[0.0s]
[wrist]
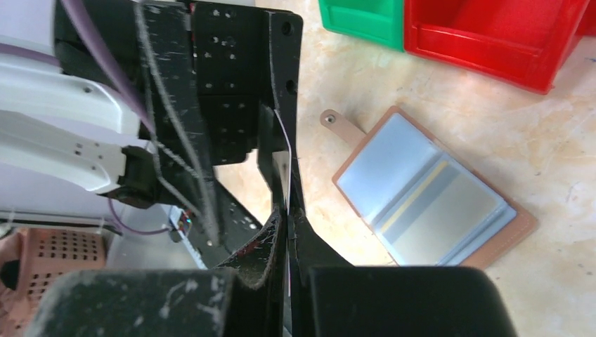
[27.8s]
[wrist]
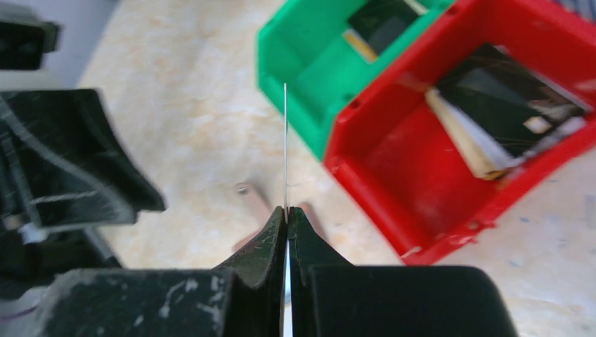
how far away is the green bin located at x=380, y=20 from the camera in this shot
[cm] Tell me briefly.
Maybe 29.3 cm.

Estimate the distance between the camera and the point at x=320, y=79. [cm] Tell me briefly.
About 32.9 cm from the camera.

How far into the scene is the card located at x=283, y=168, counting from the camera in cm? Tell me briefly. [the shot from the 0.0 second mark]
17.3 cm.

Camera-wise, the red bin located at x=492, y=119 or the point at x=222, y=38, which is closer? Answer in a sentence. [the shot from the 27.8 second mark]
The red bin located at x=492, y=119 is closer.

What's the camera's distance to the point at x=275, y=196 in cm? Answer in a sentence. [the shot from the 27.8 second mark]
That's 33.1 cm.

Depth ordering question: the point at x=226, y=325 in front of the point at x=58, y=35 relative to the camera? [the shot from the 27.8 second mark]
yes

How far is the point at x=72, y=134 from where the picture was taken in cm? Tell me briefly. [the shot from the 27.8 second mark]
Estimated at 22.4 cm.

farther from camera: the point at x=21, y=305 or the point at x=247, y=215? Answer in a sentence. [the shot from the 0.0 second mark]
The point at x=21, y=305 is further.

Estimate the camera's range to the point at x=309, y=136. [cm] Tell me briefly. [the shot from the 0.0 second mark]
38.3 cm, roughly.

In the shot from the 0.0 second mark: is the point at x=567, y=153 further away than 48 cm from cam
no

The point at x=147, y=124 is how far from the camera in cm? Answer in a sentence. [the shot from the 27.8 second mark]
The depth is 45.2 cm.

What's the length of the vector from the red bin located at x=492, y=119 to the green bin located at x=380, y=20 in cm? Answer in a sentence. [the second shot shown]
I get 14.1 cm.

